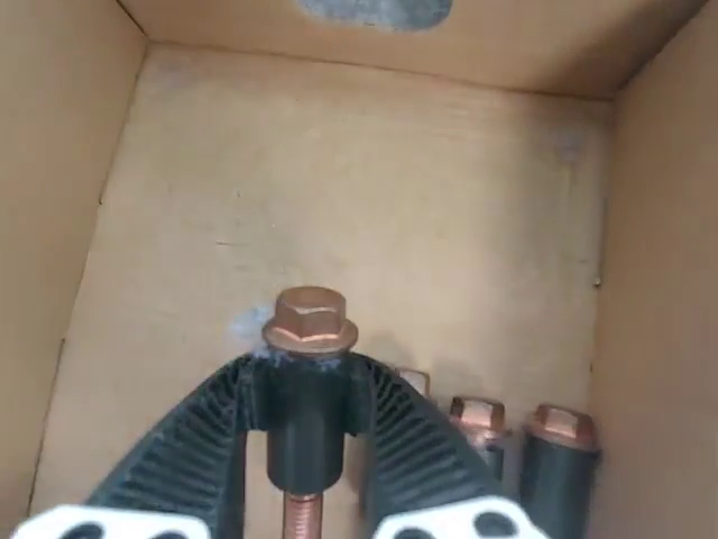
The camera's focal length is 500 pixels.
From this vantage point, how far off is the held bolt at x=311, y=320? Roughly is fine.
11 centimeters
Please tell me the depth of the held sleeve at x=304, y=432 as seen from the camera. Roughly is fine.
11 centimeters
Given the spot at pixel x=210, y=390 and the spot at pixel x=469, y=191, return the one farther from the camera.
the spot at pixel x=469, y=191
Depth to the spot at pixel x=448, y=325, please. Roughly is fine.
18 centimeters
